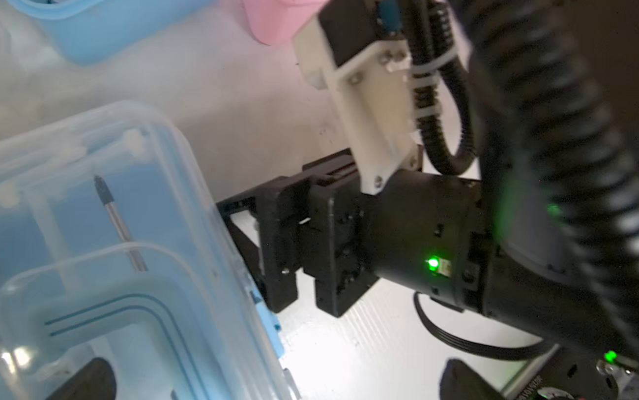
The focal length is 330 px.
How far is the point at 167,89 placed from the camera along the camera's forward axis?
25.3 centimetres

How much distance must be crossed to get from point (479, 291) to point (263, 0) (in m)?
0.22

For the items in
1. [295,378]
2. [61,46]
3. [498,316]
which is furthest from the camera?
[295,378]

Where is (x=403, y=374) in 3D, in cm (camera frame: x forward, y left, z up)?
(30.6, -7.1, -14.3)

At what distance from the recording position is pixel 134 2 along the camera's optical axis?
0.20 metres

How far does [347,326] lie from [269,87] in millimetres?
207

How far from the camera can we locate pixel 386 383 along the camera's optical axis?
0.30 meters

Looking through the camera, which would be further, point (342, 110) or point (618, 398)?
point (618, 398)

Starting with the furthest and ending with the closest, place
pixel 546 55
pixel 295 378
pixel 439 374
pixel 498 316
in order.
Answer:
pixel 439 374 > pixel 295 378 > pixel 498 316 > pixel 546 55

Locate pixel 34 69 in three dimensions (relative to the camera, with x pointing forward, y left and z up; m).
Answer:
(0.216, 0.211, 0.090)

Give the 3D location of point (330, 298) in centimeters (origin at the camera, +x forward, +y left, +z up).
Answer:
(16.2, -0.4, -4.4)

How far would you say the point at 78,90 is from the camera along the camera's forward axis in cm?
22.6

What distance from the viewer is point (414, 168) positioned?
176 millimetres

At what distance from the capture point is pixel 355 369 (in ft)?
0.95

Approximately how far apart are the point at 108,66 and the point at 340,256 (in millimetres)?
228

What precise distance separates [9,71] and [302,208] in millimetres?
238

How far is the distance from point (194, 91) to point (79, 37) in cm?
8.6

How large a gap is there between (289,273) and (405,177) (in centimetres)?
7.2

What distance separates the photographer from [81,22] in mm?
183

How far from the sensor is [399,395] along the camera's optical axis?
0.990ft

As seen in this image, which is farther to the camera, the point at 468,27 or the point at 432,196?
the point at 432,196

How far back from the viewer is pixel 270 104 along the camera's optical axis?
0.943ft
